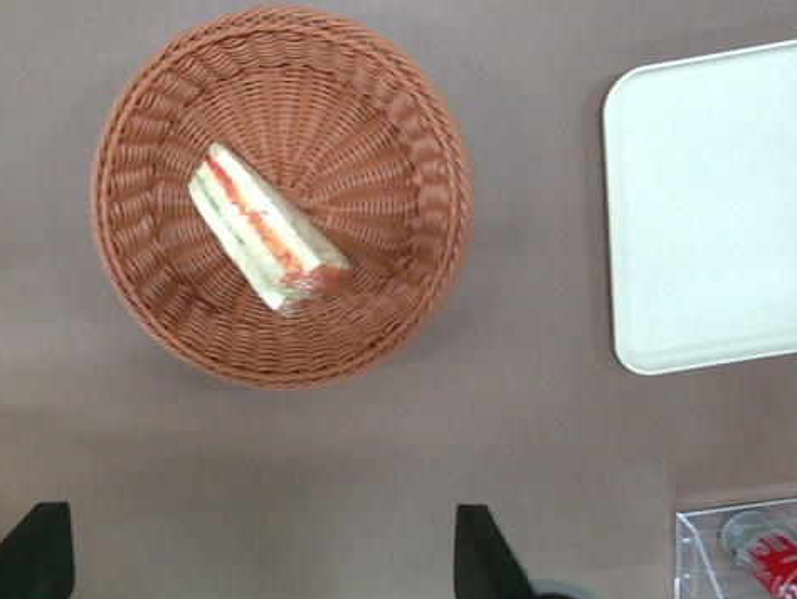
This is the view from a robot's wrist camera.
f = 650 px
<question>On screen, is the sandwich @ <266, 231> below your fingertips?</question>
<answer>No</answer>
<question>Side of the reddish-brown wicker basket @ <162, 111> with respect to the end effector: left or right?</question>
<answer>Left</answer>
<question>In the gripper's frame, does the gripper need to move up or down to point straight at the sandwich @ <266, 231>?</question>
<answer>Up</answer>
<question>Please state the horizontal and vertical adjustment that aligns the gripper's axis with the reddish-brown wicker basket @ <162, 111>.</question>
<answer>Left by 107 millimetres, up by 143 millimetres</answer>
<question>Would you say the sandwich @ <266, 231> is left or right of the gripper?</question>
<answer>Left</answer>
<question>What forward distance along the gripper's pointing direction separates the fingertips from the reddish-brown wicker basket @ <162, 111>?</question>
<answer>376 millimetres</answer>
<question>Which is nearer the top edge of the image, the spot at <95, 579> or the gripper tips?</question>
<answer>The gripper tips</answer>
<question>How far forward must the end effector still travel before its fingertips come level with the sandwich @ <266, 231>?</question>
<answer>314 millimetres</answer>
